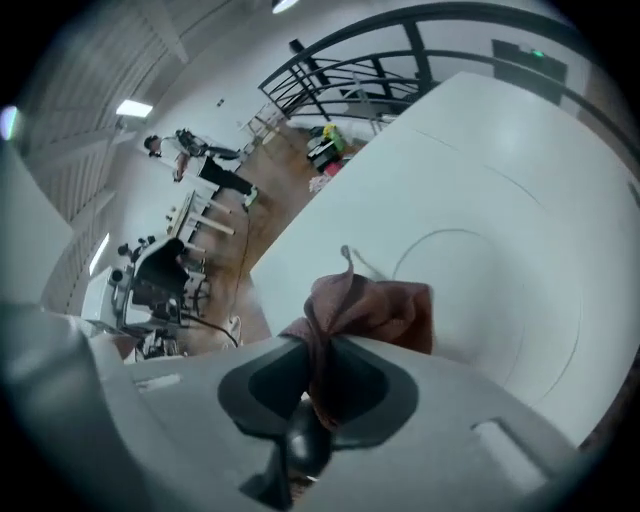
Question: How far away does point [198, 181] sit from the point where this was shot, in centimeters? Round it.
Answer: 299 cm from the camera.

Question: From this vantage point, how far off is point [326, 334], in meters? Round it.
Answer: It's roughly 0.10 m from the lens.

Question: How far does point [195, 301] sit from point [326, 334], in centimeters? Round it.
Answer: Straight line: 335 cm.

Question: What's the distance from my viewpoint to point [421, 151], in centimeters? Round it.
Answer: It's 17 cm away.

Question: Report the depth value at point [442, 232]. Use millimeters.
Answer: Point [442, 232] sits about 140 mm away.

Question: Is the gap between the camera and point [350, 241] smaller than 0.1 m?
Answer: No.

